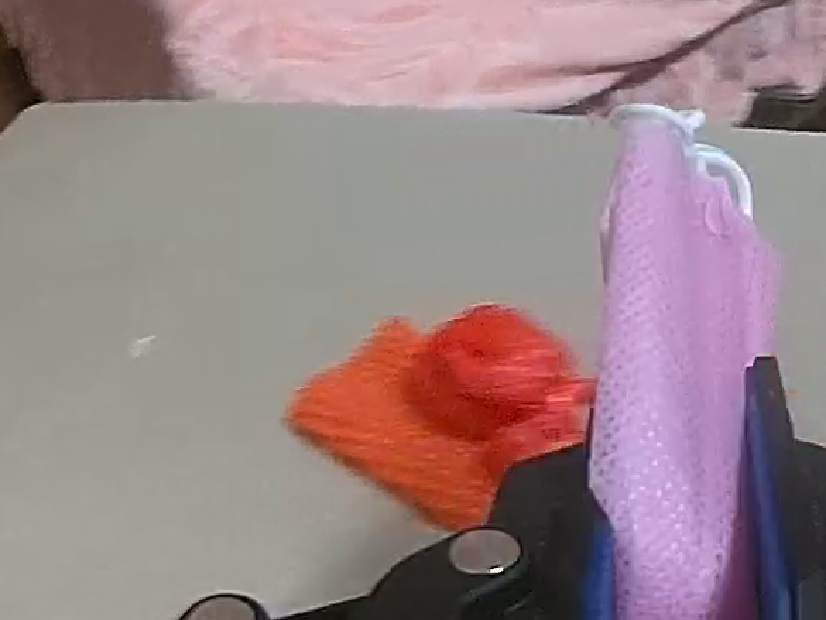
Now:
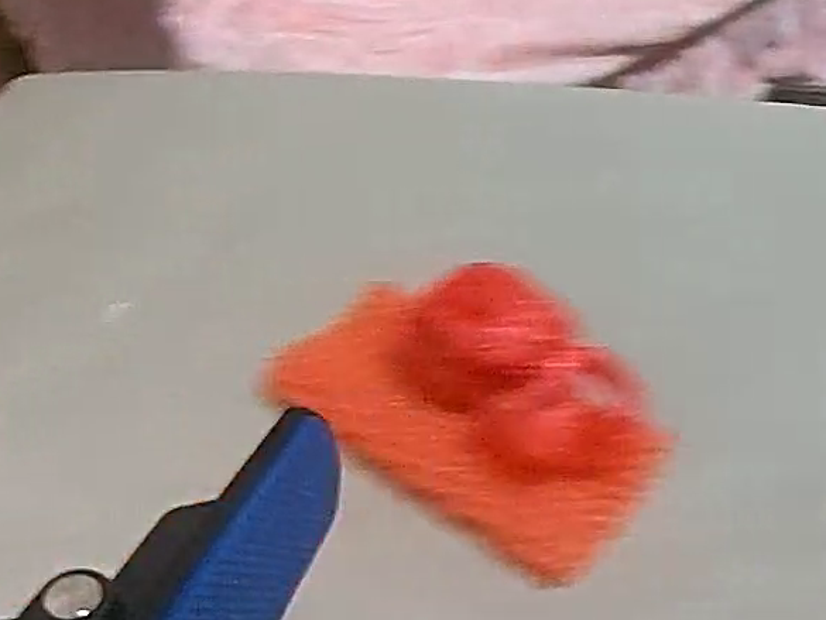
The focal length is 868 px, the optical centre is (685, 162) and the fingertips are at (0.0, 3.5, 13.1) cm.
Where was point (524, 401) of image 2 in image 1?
[532, 433]
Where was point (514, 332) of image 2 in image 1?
[520, 370]
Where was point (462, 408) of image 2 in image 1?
[474, 439]
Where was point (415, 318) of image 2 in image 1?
[428, 355]
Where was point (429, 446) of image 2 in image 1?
[445, 473]
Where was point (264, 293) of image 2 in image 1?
[283, 327]
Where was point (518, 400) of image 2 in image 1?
[527, 432]
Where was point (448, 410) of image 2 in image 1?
[461, 440]
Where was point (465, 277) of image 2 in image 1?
[473, 318]
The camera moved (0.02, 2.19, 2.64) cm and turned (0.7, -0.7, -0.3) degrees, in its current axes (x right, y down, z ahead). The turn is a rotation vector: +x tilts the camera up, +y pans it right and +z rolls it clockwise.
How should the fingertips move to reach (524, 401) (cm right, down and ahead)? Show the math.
Same point in image 1: (532, 433)
Lens distortion: too large to triangulate
Depth ≈ 25.3 cm
Right of the camera ≈ -4.9 cm
Down from the camera ≈ 7.3 cm
From the fingertips = (right, down, depth) − fingertips = (-4.9, 7.3, 25.3) − (0.0, 3.5, 13.1) = (-4.9, 3.8, 12.2) cm
Would closing now pinch that exact spot? no
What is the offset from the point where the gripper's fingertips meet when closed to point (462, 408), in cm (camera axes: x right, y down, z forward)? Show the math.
Same point in image 1: (474, 439)
Lens distortion: too large to triangulate
Depth ≈ 26.9 cm
Right of the camera ≈ -7.3 cm
Down from the camera ≈ 8.0 cm
From the fingertips = (right, down, depth) − fingertips = (-7.3, 8.0, 26.9) − (0.0, 3.5, 13.1) = (-7.3, 4.5, 13.8) cm
Would closing now pinch that exact spot? no
